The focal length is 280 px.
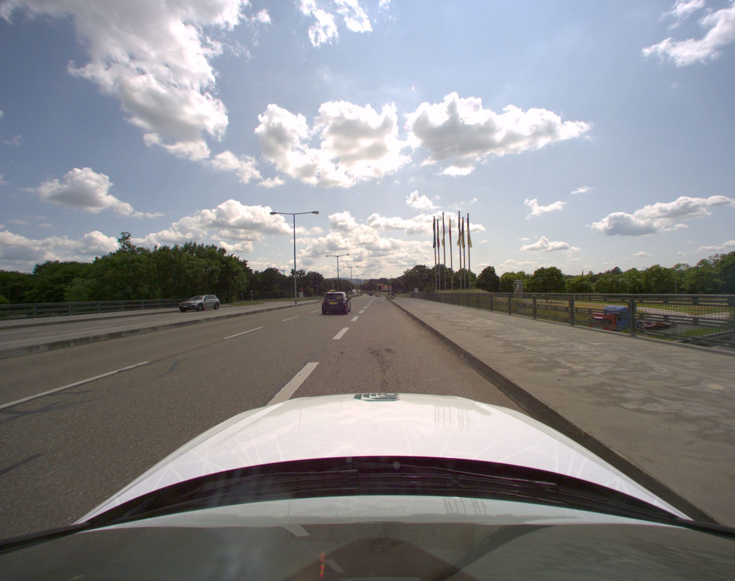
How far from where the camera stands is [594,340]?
640 cm

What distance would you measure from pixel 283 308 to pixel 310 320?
1108 cm

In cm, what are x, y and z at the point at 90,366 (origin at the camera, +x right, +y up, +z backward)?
(-569, -153, -554)

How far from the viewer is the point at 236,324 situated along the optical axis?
39.1ft

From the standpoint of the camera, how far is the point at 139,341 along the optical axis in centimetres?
819

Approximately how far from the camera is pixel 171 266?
1327 inches

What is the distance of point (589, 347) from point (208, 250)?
45.7 metres

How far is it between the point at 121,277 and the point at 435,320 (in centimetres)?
4010

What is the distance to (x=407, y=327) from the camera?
11.4 meters

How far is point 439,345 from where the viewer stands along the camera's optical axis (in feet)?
24.7

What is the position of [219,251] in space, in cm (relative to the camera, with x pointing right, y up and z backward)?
(-2550, 612, -4566)

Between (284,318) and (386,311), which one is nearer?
(284,318)

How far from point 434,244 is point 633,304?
64.4m

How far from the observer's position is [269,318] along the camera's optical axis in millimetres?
15202

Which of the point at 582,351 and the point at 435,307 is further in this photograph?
the point at 435,307

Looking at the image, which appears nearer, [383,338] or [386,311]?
[383,338]

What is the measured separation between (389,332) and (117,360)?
7396mm

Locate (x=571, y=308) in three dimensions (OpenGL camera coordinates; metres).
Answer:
(6.60, -0.63, -9.12)

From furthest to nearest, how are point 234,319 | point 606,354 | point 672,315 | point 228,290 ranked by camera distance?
point 228,290 > point 234,319 > point 672,315 > point 606,354

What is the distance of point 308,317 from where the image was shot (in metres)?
16.2

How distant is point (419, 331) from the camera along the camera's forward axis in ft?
33.6

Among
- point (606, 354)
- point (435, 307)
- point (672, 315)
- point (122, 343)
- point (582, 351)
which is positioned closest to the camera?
point (606, 354)

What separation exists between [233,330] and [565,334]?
11.2m
